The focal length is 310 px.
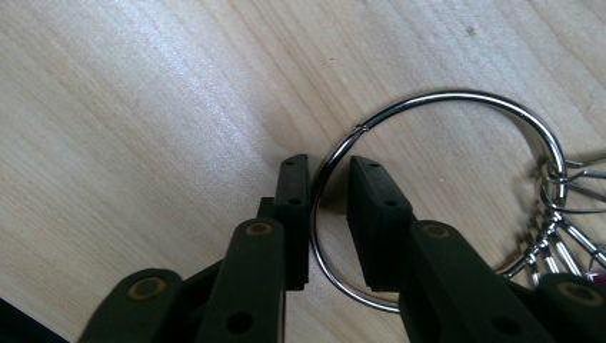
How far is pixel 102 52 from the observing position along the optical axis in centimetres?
8.9

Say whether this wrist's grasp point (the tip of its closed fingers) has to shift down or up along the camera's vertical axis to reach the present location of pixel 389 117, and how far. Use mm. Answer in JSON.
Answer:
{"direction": "up", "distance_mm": 25}

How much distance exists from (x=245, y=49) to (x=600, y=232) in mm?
134

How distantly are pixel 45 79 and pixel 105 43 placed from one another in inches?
0.89

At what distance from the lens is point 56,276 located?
120mm

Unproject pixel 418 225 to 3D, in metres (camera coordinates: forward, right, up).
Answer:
(0.071, 0.027, -0.012)

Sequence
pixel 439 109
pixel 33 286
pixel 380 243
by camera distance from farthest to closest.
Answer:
pixel 33 286 > pixel 439 109 > pixel 380 243

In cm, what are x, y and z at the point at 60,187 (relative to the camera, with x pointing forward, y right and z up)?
(10.6, -8.3, -0.5)

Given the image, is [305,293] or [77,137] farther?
[305,293]

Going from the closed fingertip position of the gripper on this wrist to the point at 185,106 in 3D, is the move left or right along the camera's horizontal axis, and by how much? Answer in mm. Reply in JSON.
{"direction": "left", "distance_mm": 45}

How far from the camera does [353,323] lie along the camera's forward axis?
12.8 centimetres

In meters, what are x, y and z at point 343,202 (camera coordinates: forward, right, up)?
(0.107, 0.015, -0.010)

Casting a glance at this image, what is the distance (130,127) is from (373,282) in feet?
0.280

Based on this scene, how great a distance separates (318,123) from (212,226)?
5.2cm

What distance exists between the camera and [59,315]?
0.416 feet

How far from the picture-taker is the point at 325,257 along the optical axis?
0.377ft

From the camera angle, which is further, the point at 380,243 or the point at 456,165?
the point at 456,165

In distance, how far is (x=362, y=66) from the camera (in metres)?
0.091

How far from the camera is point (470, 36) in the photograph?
88 mm

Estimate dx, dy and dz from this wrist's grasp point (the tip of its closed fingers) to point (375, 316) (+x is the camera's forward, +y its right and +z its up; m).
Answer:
(0.014, 0.021, -0.051)

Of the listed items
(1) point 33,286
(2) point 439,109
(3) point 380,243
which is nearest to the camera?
(3) point 380,243

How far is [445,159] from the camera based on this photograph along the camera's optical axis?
0.330ft

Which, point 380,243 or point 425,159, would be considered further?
point 425,159

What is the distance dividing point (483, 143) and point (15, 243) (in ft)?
0.555

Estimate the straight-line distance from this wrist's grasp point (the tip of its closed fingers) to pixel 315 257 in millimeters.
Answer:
24

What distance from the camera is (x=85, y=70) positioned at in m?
0.091

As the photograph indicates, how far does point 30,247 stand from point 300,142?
109mm
